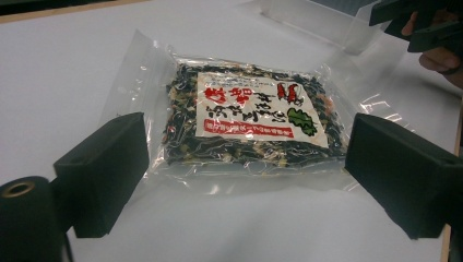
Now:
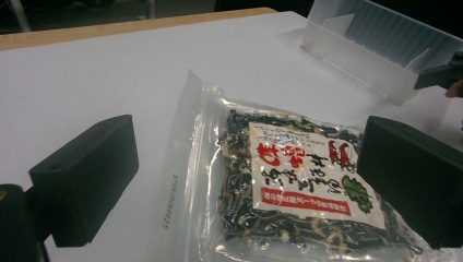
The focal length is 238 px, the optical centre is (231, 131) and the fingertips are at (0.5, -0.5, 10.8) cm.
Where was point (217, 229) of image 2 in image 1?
[160, 156]
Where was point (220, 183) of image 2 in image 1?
[165, 121]
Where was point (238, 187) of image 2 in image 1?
[182, 121]
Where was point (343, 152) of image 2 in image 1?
[292, 90]
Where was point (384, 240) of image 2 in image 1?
[325, 155]
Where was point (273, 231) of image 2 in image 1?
[215, 154]
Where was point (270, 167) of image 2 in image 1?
[215, 104]
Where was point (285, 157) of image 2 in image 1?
[232, 97]
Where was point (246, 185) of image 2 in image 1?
[190, 119]
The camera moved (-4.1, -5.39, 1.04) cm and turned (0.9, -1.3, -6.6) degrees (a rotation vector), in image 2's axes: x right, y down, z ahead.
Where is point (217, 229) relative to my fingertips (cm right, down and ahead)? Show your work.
Match in image 1: (160, 156)
Lens distortion: small
Without the rotation = (160, 156) rotated by (-0.9, 1.3, 6.6) degrees = (163, 152)
Disparity in y = 152 − 229 = -77 px
Pixels from centre = 152 − 131 = 21 px
Depth = (focal length × move down − pixels from centre × move ahead) / disparity = (238 × (-5.39) − 21 × 1.04) / (-77) = (-1282.82 − 21.84) / (-77) = -1304.66 / (-77) = 16.9 cm
Right of the camera = (x − centre x) × depth / focal length = (217 − 231) × 16.9 / 238 = -1.0 cm
Down from the camera = (y − centre y) × depth / focal length = (229 − 131) × 16.9 / 238 = 7.0 cm
From the fingertips = (right, down, depth) − fingertips = (-1.0, 7.0, 16.9) − (0.5, -0.5, 10.8) = (-1.5, 7.5, 6.1) cm
Between the fingers? no
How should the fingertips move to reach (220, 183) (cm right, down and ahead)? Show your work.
Match in image 1: (165, 121)
Lens distortion: small
Without the rotation = (165, 121) rotated by (-0.9, 1.3, 6.6) degrees = (172, 118)
Disparity in y = 118 − 183 = -65 px
Pixels from centre = 118 − 131 = -13 px
Depth = (focal length × move down − pixels from centre × move ahead) / disparity = (238 × (-5.39) − (-13) × 1.04) / (-65) = (-1282.82 − (-13.52)) / (-65) = -1269.3 / (-65) = 19.5 cm
Right of the camera = (x − centre x) × depth / focal length = (220 − 231) × 19.5 / 238 = -0.9 cm
Down from the camera = (y − centre y) × depth / focal length = (183 − 131) × 19.5 / 238 = 4.3 cm
From the fingertips = (right, down, depth) − fingertips = (-0.9, 4.3, 19.5) − (0.5, -0.5, 10.8) = (-1.4, 4.8, 8.7) cm
Between the fingers? no
